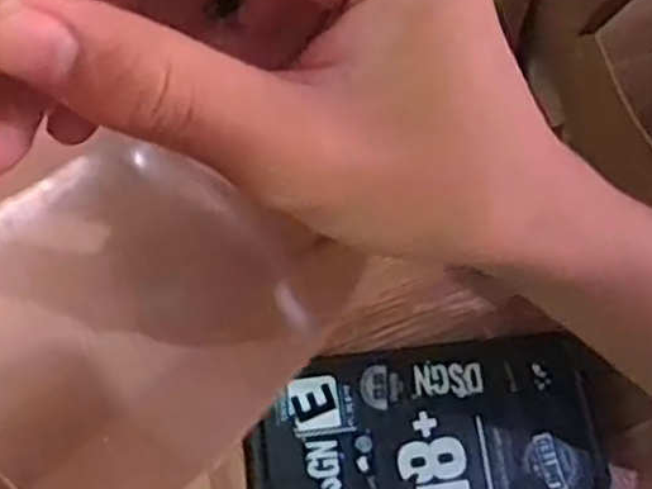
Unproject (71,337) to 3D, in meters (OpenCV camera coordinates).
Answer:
(-0.074, 0.027, 0.253)

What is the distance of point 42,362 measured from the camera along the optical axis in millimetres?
247

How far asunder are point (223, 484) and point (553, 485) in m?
0.137

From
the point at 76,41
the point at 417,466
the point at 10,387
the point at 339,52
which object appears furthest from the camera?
the point at 417,466

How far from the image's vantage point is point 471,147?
0.520 feet

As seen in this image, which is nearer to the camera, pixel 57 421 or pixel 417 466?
pixel 57 421

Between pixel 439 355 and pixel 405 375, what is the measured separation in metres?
0.018

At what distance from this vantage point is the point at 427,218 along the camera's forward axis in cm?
16.5

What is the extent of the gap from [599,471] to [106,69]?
11.66 inches

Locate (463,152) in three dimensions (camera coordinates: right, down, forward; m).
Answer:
(0.025, -0.017, 0.158)

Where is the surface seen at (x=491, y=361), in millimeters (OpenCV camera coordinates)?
(72, 51, 376)

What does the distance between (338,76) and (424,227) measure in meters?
0.035

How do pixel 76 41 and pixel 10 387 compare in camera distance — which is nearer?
pixel 76 41

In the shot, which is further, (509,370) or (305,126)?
(509,370)

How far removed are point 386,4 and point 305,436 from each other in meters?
0.256

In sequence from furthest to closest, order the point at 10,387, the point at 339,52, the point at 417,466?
1. the point at 417,466
2. the point at 10,387
3. the point at 339,52

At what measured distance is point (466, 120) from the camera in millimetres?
157

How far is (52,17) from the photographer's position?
0.421ft

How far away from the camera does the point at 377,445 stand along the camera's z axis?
0.365 m

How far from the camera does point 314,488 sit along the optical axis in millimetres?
362

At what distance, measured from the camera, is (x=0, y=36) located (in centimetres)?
12.6

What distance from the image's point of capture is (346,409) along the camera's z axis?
372mm
